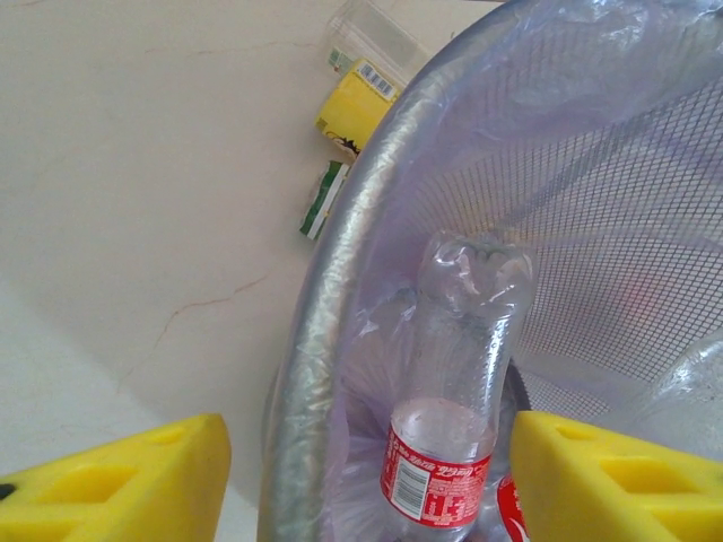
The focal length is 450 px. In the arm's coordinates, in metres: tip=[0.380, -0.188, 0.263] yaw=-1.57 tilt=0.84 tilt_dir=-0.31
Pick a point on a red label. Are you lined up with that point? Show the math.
Red label: at (438, 483)
Going straight down, the gripper lands at: (259, 430)
Offset right in the image ≈ 0.087 m
Offset up in the image ≈ -0.027 m
Image right, in the arm's axes = (cos(yaw), sin(yaw)) = (cos(-1.57), sin(-1.57)) = (0.001, -1.000)
Image up, in the arm's axes = (-sin(yaw), cos(yaw)) = (1.000, 0.001)
Move = offset right × image right + offset up × image up = 0.087 × (0.001, -1.000) + (-0.027) × (1.000, 0.001) = (-0.027, -0.087) m
New position = tip + move = (0.380, -0.188) + (-0.027, -0.087) = (0.353, -0.275) m
Distance to move = √((-0.027)² + (-0.087)²) = 0.091 m
Lined up (within 0.02 m)? 0.091 ≥ 0.02, so no
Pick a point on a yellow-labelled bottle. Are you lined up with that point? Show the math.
Yellow-labelled bottle: at (356, 107)
Going straight down, the gripper lands at: (259, 430)
Offset right in the image ≈ 0.047 m
Offset up in the image ≈ 0.227 m
Image right, in the arm's axes = (cos(yaw), sin(yaw)) = (cos(-1.57), sin(-1.57)) = (0.001, -1.000)
Image up, in the arm's axes = (-sin(yaw), cos(yaw)) = (1.000, 0.001)
Move = offset right × image right + offset up × image up = 0.047 × (0.001, -1.000) + 0.227 × (1.000, 0.001) = (0.227, -0.047) m
New position = tip + move = (0.380, -0.188) + (0.227, -0.047) = (0.607, -0.235) m
Distance to move = √(0.227² + (-0.047)²) = 0.232 m
Lined up (within 0.02 m)? 0.232 ≥ 0.02, so no
